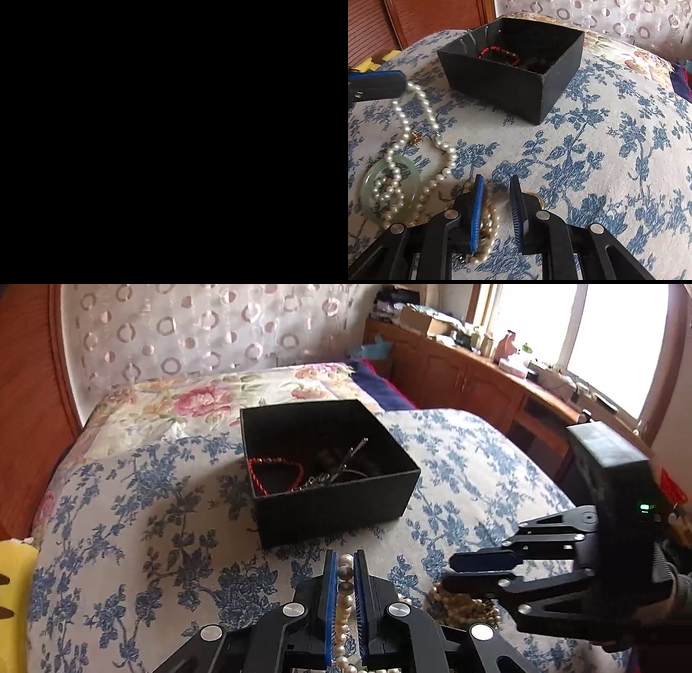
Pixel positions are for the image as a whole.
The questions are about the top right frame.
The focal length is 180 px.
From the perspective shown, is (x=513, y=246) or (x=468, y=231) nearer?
(x=468, y=231)

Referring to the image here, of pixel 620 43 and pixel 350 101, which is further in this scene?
pixel 620 43

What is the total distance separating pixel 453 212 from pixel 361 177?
0.152 meters

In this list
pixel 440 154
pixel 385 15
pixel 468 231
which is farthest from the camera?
pixel 385 15

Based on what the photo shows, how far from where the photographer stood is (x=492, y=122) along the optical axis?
0.171 m

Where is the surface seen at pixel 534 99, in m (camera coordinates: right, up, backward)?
(0.012, 0.033, -0.142)

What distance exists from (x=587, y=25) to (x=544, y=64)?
1.934 metres

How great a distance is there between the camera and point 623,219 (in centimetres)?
11.2

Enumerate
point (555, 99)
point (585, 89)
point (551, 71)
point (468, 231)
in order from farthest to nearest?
point (585, 89), point (555, 99), point (551, 71), point (468, 231)

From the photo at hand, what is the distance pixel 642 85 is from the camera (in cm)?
20.7

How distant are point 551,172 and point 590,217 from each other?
4.9cm

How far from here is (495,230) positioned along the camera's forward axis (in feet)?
0.362

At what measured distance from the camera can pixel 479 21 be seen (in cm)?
112.4

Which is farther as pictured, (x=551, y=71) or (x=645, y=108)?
(x=645, y=108)

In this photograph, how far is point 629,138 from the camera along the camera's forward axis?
0.511 ft

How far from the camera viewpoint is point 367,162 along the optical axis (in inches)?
5.64

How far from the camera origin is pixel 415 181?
13.3 cm

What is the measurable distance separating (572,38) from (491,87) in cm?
12.5

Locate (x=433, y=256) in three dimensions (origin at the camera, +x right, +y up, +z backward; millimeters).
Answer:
(-30, -43, -48)

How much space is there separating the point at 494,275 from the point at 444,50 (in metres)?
0.217

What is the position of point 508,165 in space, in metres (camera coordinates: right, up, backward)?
(-0.009, -0.021, -0.143)

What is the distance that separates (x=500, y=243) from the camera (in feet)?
0.352

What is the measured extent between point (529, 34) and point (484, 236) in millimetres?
243
